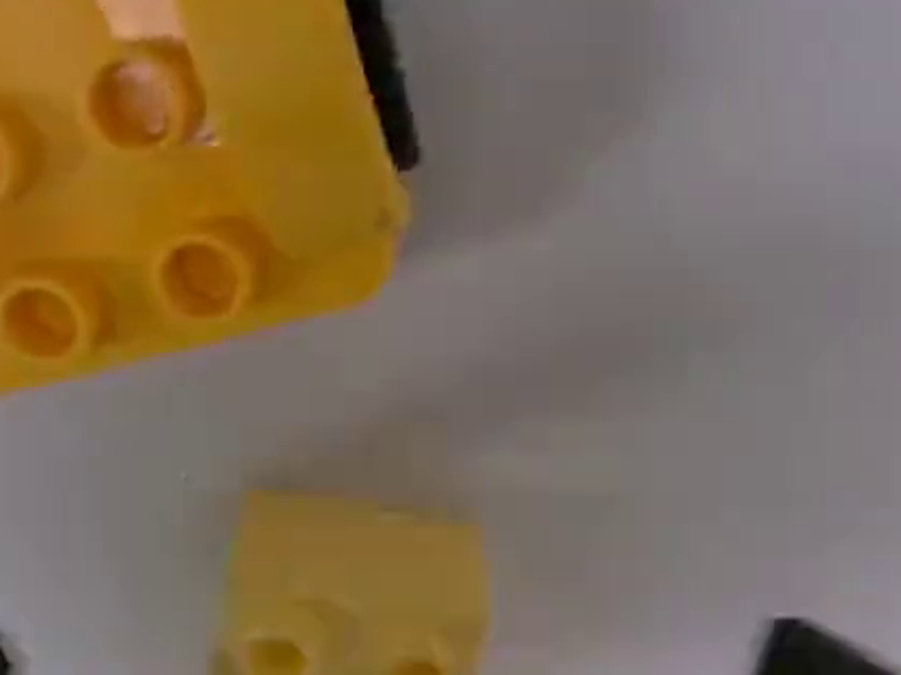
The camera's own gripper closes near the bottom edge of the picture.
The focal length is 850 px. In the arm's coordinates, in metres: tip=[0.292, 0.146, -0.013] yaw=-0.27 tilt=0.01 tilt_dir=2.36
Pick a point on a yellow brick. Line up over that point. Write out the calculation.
Yellow brick: at (347, 641)
Spot straight below the gripper: (387, 649)
Error right in the image ~ -0.004 m
Error up in the image ~ 0.001 m
Image right, in the arm's axes = (cos(yaw), sin(yaw)) = (cos(-0.27), sin(-0.27)) = (0.964, -0.267)
Image up, in the arm's axes = (-sin(yaw), cos(yaw)) = (0.267, 0.964)
Move = error right * image right + error up * image up = -0.004 * (0.964, -0.267) + 0.001 * (0.267, 0.964) = (-0.004, 0.002) m
Target = tip + move = (0.292, 0.146) + (-0.004, 0.002) = (0.288, 0.148) m
Distance to move = sqrt((-0.004)**2 + 0.002**2) = 0.004 m
Lined up before the move (within 0.02 m)? 0.004 < 0.02, so yes
